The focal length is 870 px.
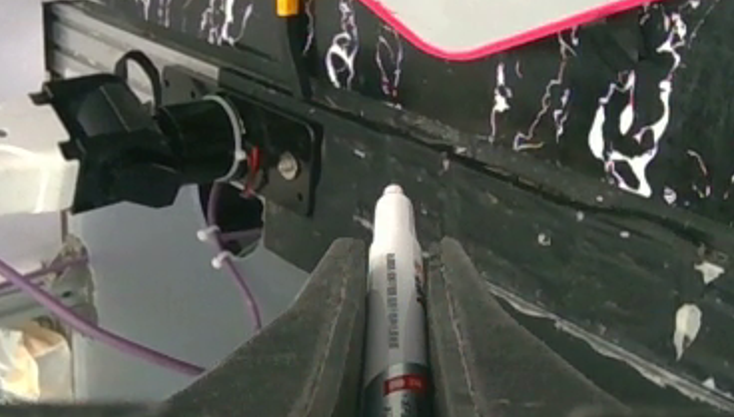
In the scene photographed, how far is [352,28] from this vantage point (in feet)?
1.80

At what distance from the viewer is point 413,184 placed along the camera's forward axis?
54.0 centimetres

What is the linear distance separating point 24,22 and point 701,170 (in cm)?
68.9

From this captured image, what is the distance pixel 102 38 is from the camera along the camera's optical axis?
80.3 centimetres

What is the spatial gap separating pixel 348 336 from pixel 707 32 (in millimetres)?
331

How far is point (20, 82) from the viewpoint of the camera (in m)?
0.87

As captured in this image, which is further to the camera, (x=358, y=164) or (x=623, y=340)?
(x=358, y=164)

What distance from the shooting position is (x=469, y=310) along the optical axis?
4.29 inches

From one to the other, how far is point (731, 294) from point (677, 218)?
0.139 feet

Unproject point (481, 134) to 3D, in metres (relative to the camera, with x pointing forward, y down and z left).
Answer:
(0.490, -0.042, -0.066)

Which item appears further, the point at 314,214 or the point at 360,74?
the point at 314,214

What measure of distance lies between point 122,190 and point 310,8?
0.17 m

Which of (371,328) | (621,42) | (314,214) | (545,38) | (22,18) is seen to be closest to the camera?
(371,328)

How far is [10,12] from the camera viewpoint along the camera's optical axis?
83.9 cm

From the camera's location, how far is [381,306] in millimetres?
122

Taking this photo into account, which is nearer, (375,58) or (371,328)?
(371,328)

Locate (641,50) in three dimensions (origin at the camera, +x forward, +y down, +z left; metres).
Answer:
(0.403, -0.075, -0.131)

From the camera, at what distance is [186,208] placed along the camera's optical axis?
29.63 inches

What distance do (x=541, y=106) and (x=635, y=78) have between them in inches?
2.32

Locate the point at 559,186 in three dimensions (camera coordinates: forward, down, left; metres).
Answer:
(0.457, -0.012, -0.103)

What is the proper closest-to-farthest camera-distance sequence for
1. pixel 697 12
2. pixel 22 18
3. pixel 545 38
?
pixel 697 12 → pixel 545 38 → pixel 22 18

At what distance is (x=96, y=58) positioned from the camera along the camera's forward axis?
0.82 meters

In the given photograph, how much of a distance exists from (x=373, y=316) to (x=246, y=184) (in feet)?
1.78
